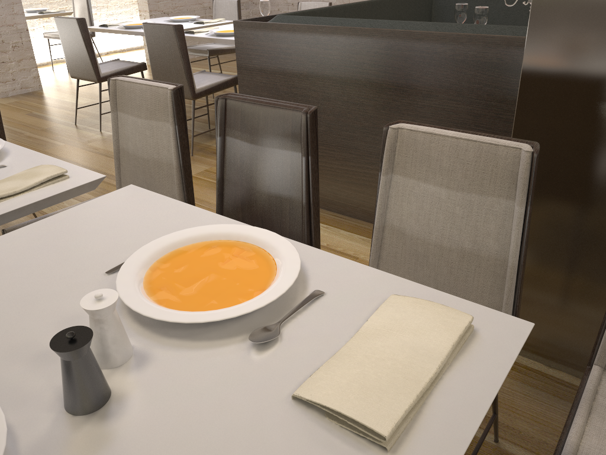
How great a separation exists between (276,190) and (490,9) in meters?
3.31

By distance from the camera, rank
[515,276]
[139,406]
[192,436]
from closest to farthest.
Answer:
[192,436], [139,406], [515,276]

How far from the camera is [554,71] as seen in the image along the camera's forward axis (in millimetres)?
1446

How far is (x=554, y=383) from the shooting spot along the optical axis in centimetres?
171

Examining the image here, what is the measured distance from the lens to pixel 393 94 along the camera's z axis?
7.95ft

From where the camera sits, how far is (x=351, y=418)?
0.64m

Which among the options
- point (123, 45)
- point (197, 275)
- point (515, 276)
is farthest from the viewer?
point (123, 45)

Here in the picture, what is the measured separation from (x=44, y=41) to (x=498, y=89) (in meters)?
7.09

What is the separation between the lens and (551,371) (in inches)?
69.4

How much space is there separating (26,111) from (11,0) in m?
1.35

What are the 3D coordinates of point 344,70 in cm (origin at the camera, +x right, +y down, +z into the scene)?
(20, -65, 254)

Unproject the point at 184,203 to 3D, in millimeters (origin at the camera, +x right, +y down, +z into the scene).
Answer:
(-283, -5, 1250)

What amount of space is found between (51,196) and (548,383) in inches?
63.3

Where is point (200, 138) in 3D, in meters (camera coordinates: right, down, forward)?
(-0.81, -0.54, 4.18)

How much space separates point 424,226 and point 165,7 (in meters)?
6.74

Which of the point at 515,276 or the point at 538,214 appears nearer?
the point at 515,276

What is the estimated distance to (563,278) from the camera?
5.38 ft

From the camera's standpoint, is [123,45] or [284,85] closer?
[284,85]

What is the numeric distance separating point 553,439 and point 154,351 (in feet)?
4.22

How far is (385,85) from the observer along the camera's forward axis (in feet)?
7.97

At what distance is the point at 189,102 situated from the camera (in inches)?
206

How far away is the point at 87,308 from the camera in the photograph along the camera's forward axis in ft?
2.33

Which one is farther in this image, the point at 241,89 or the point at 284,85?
the point at 241,89
